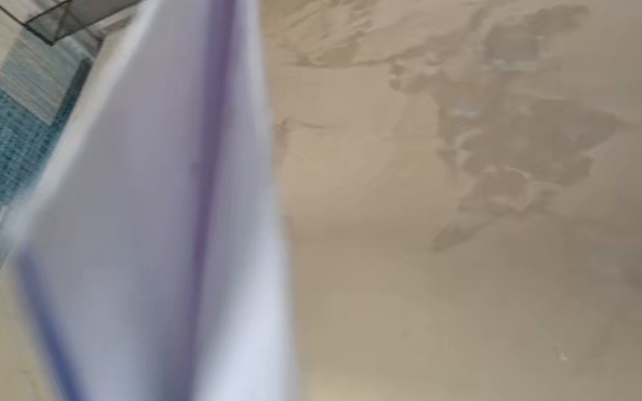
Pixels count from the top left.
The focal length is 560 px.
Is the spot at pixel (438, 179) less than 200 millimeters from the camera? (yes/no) No
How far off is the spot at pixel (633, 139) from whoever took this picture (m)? 0.350 meters
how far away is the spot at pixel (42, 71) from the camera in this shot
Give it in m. 0.805 meters
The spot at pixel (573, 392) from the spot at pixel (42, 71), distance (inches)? 31.2 inches
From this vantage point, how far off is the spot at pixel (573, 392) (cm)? 30.3 centimeters
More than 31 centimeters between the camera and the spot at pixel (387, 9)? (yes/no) Yes
